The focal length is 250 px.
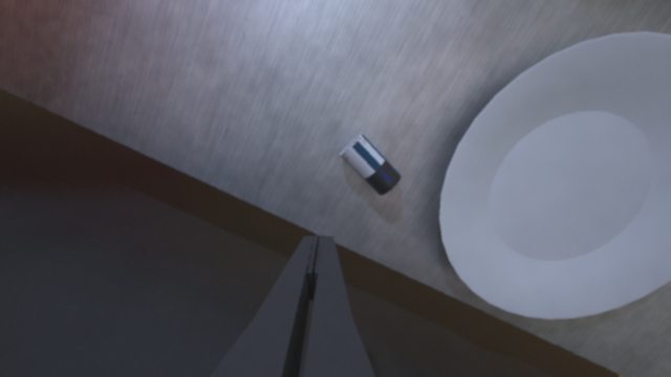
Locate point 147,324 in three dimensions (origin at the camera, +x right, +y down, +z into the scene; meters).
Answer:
(-0.133, 0.096, 0.178)

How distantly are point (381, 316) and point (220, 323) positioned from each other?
7.34 inches

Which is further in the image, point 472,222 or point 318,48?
point 472,222

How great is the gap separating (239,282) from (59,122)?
0.361 m

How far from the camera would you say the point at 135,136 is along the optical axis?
225 millimetres

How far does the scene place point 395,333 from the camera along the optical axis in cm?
29.2

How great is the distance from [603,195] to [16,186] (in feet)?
1.746

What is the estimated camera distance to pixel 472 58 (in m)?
0.203

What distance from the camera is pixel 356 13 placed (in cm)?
19.5

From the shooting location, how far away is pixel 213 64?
20.7cm

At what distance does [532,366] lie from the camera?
36.9cm

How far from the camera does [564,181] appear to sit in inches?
8.94

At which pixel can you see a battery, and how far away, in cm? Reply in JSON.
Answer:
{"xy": [370, 164], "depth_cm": 20.3}

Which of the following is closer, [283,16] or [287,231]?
[283,16]

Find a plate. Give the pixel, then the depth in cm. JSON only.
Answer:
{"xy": [567, 182], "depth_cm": 22.7}

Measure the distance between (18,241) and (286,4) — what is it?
0.268m

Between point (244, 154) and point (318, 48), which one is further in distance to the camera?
point (244, 154)

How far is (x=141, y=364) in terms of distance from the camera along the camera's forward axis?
156 millimetres

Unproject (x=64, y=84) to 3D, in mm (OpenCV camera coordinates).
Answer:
(-230, -89, 214)
